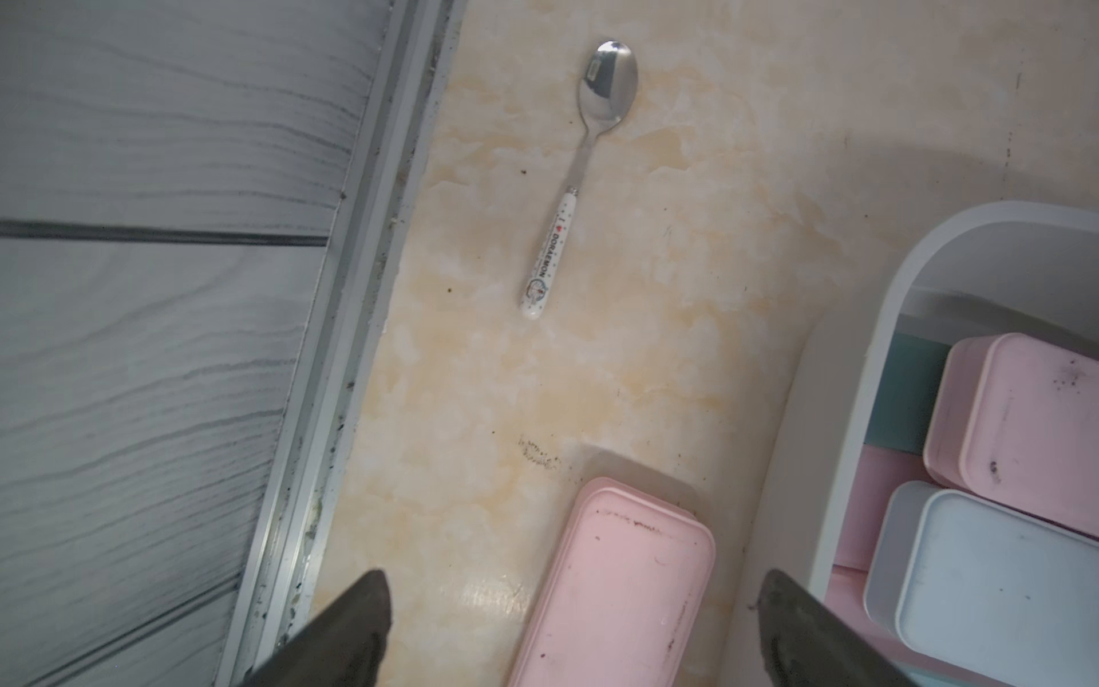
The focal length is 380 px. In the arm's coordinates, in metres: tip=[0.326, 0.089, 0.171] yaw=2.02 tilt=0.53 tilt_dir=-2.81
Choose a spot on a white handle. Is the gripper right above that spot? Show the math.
White handle: at (572, 197)
Where the gripper would land: (545, 459)
Offset right in the picture ≈ 0.018 m
Offset up in the picture ≈ 0.161 m
Picture right, in the arm's axes = (cos(yaw), sin(yaw)) = (cos(2.02), sin(2.02)) = (-0.434, 0.901)
Picture up, in the arm's axes = (-sin(yaw), cos(yaw)) = (-0.901, -0.434)
Move = offset right * picture right + offset up * picture up = 0.018 * (-0.434, 0.901) + 0.161 * (-0.901, -0.434) = (-0.153, -0.054) m
Target = tip + move = (0.326, 0.089) + (-0.153, -0.054) = (0.173, 0.035) m
Distance to move = sqrt((-0.153)^2 + (-0.054)^2) = 0.162 m
Lined up (within 0.02 m)? 0.162 >= 0.02, so no
